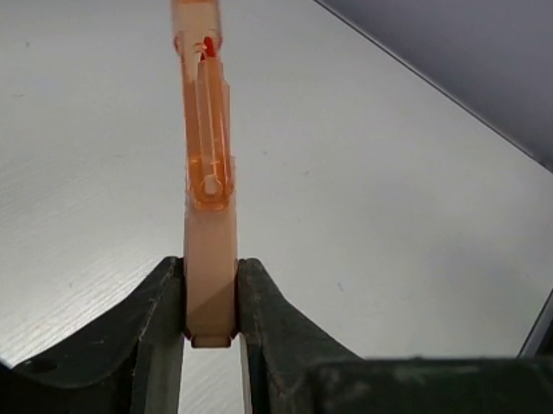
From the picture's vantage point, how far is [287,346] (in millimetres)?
83

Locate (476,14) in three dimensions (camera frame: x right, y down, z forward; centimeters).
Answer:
(25.2, -24.5, 68.5)

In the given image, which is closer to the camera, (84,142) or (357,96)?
(84,142)

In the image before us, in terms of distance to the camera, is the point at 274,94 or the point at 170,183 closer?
the point at 170,183

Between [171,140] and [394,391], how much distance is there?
0.452 metres

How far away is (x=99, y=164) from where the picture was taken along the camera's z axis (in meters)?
0.422

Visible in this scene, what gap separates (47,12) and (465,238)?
48.1cm

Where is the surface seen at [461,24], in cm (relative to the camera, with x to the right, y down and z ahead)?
(24.0, -23.8, 70.2)

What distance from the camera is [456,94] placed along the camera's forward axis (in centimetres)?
74.5

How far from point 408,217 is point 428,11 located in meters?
0.351

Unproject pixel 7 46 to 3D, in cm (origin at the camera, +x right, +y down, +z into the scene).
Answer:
(-25.4, -15.2, 47.1)

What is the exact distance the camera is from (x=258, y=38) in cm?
63.0

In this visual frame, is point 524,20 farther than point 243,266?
Yes

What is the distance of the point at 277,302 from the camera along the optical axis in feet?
0.347

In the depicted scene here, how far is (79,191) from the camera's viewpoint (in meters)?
0.398

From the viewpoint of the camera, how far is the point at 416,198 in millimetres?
536

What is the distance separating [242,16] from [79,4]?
0.197 m

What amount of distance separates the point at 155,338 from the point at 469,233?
480mm

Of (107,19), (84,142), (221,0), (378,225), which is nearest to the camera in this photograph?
(84,142)

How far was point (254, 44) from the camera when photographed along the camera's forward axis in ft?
2.024

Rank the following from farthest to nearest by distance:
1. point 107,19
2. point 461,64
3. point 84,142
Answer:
point 461,64 → point 107,19 → point 84,142

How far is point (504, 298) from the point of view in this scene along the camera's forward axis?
489 mm

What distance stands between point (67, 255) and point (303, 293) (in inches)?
7.10
